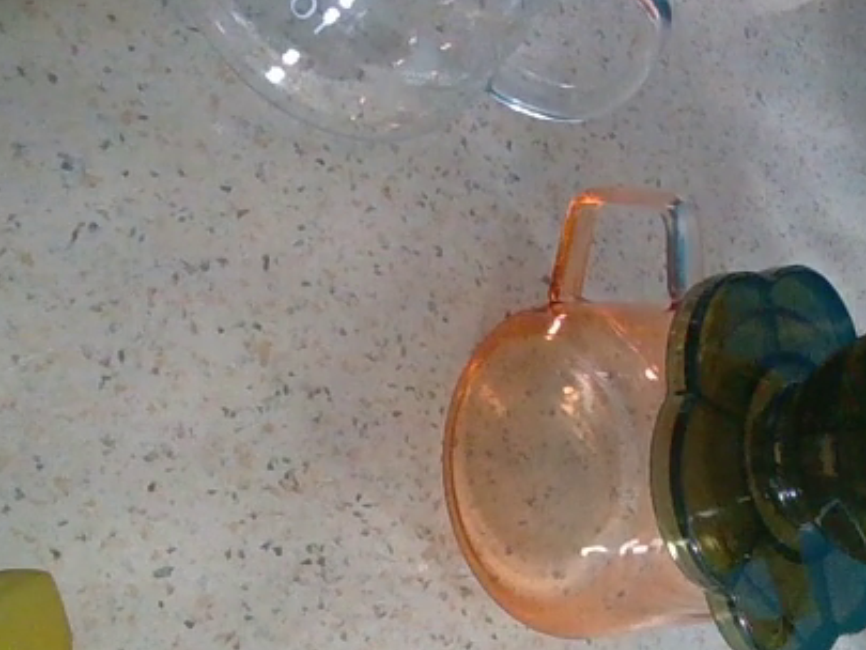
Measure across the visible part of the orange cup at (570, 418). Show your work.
Real size ≈ 12.6 cm
Edge pixels: (563, 216), (579, 639)
Size in pixels = √((579 - 563)² + (639 - 216)²) = 423 px
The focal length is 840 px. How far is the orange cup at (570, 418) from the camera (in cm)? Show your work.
Depth = focal length × real size / size in pixels = 840 × 12.6 / 423 = 25.0 cm
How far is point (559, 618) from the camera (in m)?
0.246
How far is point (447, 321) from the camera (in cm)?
25.9
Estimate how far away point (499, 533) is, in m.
0.250
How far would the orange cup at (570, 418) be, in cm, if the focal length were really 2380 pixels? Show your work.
Depth = focal length × real size / size in pixels = 2380 × 12.6 / 423 = 70.9 cm
